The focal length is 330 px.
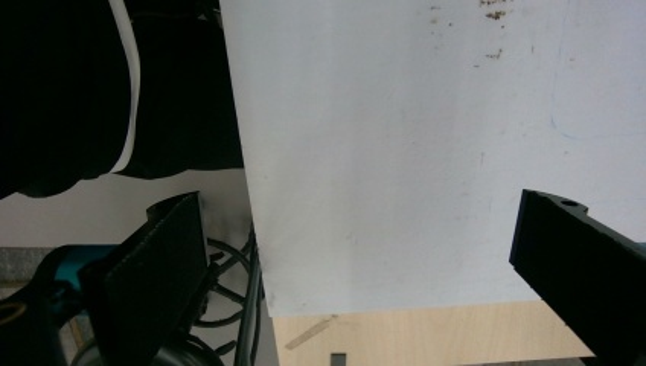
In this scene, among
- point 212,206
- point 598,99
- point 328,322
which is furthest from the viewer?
point 212,206

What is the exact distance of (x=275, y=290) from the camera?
1.283 ft

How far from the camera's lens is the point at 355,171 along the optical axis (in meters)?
0.341

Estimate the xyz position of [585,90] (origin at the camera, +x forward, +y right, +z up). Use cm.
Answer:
(32.1, 25.7, 9.0)

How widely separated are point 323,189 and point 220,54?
24.0cm

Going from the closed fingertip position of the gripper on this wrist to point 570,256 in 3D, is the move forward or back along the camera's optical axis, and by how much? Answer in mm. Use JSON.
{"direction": "back", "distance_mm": 35}

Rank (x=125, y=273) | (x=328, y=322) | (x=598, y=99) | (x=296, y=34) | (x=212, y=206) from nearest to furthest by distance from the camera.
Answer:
1. (x=125, y=273)
2. (x=296, y=34)
3. (x=598, y=99)
4. (x=328, y=322)
5. (x=212, y=206)

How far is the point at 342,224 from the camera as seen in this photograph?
14.24 inches

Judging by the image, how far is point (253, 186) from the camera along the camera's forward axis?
1.124 ft

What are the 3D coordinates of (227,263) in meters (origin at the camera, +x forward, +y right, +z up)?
(1.044, -0.298, -0.254)

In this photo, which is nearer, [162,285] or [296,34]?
[162,285]

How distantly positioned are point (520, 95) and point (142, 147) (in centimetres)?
43.3

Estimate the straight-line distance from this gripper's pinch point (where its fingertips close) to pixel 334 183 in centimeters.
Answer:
23.2

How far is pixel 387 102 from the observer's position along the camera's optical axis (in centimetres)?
31.8

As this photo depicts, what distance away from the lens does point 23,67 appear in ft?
0.857

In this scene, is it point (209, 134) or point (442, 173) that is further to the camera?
point (209, 134)

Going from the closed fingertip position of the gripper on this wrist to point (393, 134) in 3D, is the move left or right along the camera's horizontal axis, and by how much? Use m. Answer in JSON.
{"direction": "right", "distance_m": 0.062}

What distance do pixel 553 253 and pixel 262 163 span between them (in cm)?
28.0

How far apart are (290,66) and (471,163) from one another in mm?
207

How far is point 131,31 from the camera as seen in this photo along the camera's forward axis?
0.353 m

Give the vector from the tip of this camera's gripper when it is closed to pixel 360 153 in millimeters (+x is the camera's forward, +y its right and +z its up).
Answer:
(222, 29, 36)

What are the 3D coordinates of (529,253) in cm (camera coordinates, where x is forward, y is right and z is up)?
(9.2, 5.8, -2.0)

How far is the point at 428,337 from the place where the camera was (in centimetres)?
44.2

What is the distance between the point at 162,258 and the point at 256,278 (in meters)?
0.279

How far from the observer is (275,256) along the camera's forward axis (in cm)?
37.4

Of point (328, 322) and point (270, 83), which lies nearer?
point (270, 83)

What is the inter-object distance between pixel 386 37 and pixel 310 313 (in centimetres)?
31.8
